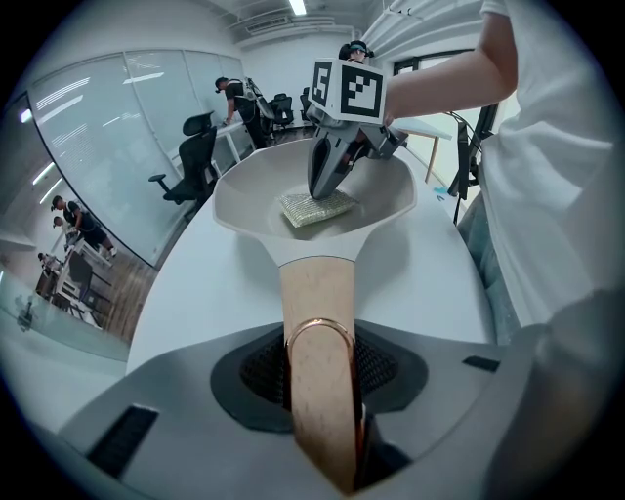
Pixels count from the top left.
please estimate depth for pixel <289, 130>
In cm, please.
About 352.0 centimetres from the camera.
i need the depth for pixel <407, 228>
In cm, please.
The camera is 24.6 centimetres from pixel <407, 228>.
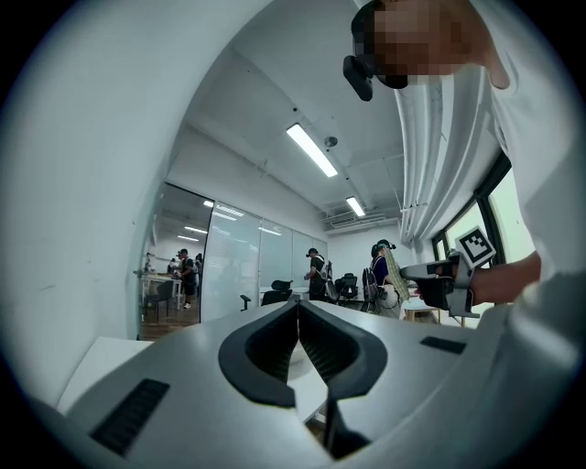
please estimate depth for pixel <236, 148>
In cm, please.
About 233.5 centimetres from the camera.
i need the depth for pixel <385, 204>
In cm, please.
The camera is 405.8 centimetres from pixel <385, 204>.
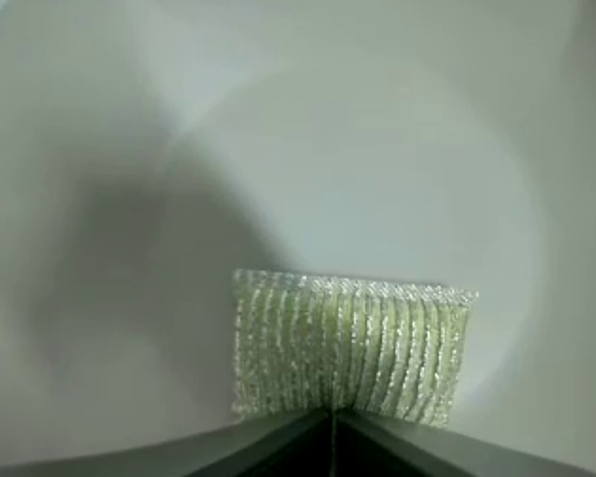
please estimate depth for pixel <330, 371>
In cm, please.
About 11.1 centimetres from the camera.
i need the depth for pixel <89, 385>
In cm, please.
The camera is 13.6 centimetres from pixel <89, 385>.
